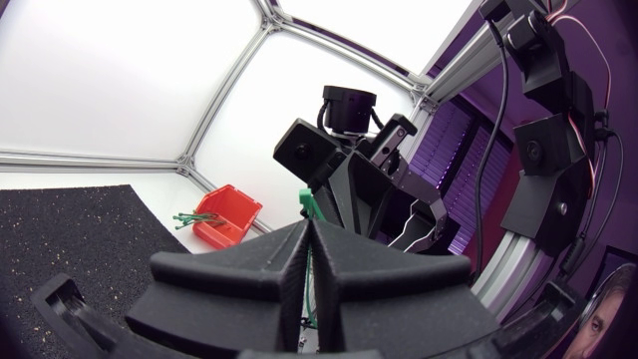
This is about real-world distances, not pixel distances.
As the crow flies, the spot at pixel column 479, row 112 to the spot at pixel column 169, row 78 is 299.3 centimetres.
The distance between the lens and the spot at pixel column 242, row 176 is 86.6 centimetres.
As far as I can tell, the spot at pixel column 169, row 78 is 60.6 centimetres from the camera.
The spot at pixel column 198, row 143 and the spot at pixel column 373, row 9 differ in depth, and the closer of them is the spot at pixel column 373, row 9.
